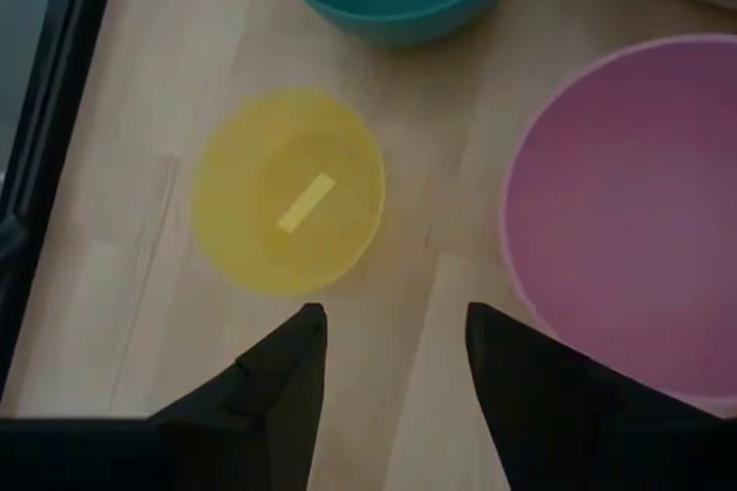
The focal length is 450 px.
[request] What lateral correction lines the TCP up with the yellow bowl at 290,209, in cm? Use a full sentence.
[reply] Lining my fingers up with the yellow bowl at 290,209 takes a sideways move of 5.7 centimetres left.
[request] Ignoring left-right and up-down, how far ahead of the fingers along the gripper's axis is the yellow bowl at 290,209, in cm? Use a full sentence.
[reply] Along the gripper's pointing direction, the yellow bowl at 290,209 lies ahead of the fingertips by 19.5 centimetres.
[request] Relative to the hand, does the light pink bowl at 649,210 fall on the left or right? Use a full sentence.
[reply] The lateral correction needed for the light pink bowl at 649,210 is to the right.
[request] What is the forward (approach-axis) distance from the jaw tips to the light pink bowl at 649,210, in cm? Use a full sentence.
[reply] The approach depth from the fingertips to the light pink bowl at 649,210 is about 14.9 centimetres.
